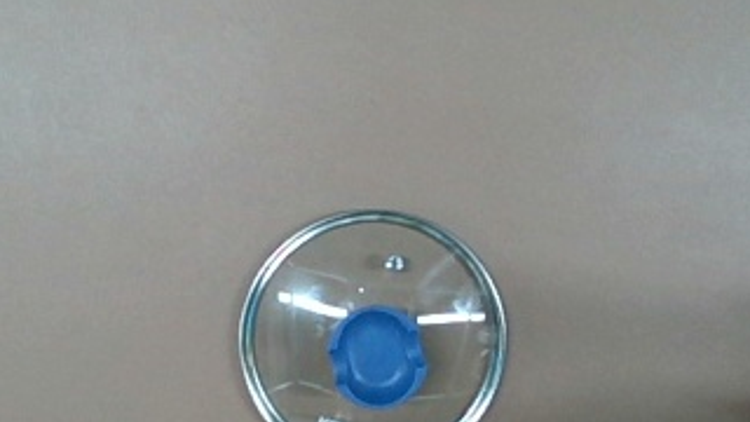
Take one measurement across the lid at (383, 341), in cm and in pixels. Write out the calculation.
Physical size: about 17.4 cm
Opposite edges: (240, 341), (505, 341)
Size in the image = 505 - 240 = 265 px
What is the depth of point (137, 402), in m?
0.598
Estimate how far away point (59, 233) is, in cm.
58.4
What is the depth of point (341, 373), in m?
0.537
